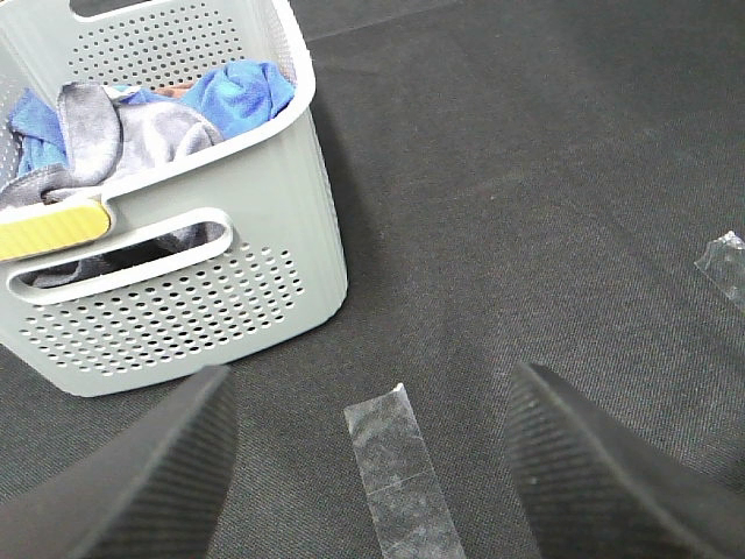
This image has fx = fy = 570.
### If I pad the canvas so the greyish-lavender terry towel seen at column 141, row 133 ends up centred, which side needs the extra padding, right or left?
left

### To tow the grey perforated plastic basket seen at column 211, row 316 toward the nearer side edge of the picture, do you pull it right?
no

